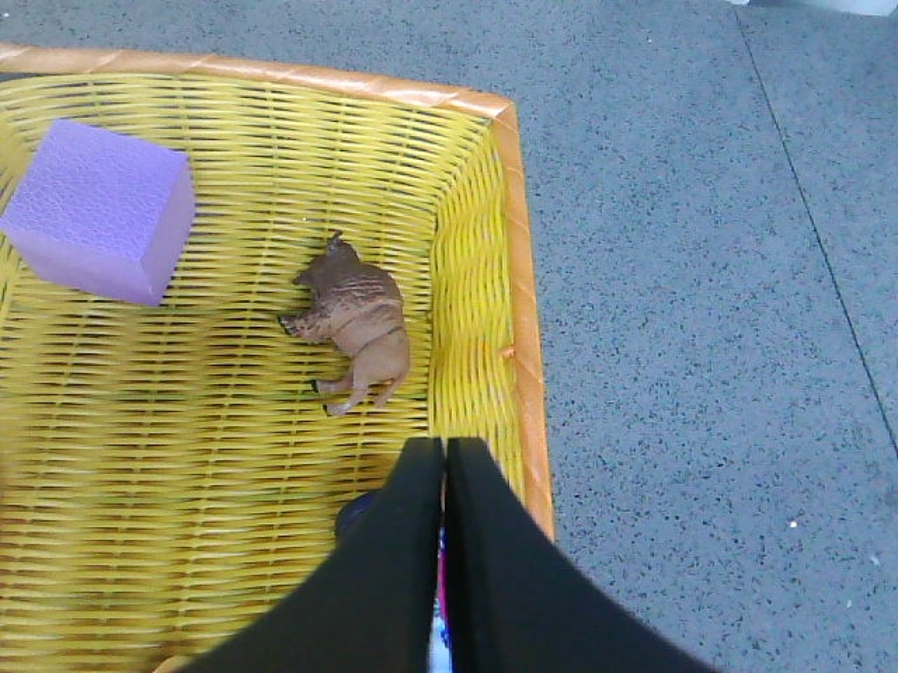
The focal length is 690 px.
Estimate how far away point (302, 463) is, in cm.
33.8
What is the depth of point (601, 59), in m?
0.499
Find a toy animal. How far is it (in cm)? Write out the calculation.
Location: (351, 324)
Edge pixels: (314, 258), (388, 398)
Size in pixels = √((388 − 314)² + (398 − 258)²) = 158 px
Real size ≈ 8.7 cm
Depth = focal length × real size / size in pixels = 690 × 8.7 / 158 = 38.0 cm
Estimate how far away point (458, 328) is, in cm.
36.1
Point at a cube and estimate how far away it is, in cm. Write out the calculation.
Location: (100, 212)
Edge pixels: (77, 288), (120, 135)
Size in pixels = √((120 − 77)² + (288 − 135)²) = 159 px
Real size ≈ 7.7 cm
Depth = focal length × real size / size in pixels = 690 × 7.7 / 159 = 33.4 cm
